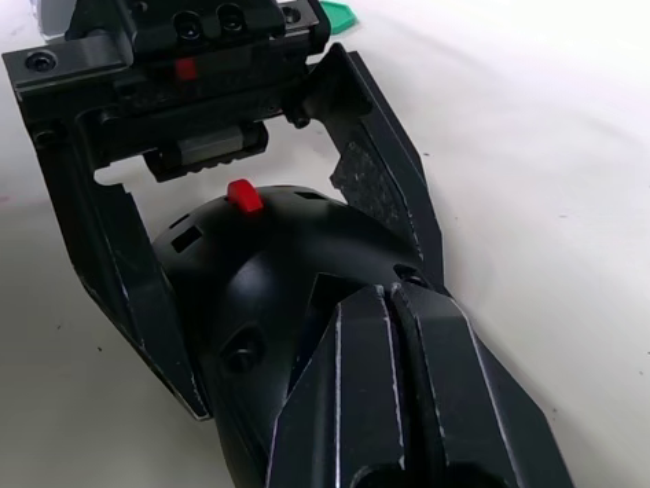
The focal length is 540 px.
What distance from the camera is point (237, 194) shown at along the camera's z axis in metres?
0.145

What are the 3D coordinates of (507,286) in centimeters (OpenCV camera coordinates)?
(5.2, 1.2, 15.3)

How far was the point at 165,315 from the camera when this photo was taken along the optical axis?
114 millimetres

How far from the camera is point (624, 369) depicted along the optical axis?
5.18 inches

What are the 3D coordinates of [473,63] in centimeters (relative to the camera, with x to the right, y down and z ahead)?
(7.2, -8.8, 26.7)

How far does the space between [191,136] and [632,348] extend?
132 millimetres

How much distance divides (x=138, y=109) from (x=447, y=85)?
157 mm

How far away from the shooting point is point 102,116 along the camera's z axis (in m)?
0.130

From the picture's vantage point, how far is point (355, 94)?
148mm

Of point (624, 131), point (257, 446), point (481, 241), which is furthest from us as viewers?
point (624, 131)

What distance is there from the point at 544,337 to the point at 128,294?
10.3 centimetres

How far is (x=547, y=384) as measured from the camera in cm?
12.9

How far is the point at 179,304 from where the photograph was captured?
123mm

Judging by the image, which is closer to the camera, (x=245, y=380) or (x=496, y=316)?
(x=245, y=380)

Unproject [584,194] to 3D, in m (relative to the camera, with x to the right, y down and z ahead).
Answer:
(0.090, -0.017, 0.186)

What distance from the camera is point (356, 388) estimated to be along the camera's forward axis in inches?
2.48

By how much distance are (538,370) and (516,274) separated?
3.4cm

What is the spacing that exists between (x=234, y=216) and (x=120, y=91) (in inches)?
1.56

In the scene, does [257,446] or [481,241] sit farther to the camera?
[481,241]

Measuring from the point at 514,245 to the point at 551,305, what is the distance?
0.084 ft

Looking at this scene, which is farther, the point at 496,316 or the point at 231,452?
the point at 496,316

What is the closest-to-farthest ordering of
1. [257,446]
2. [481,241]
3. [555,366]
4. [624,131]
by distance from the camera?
[257,446], [555,366], [481,241], [624,131]

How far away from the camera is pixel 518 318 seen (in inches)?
5.68
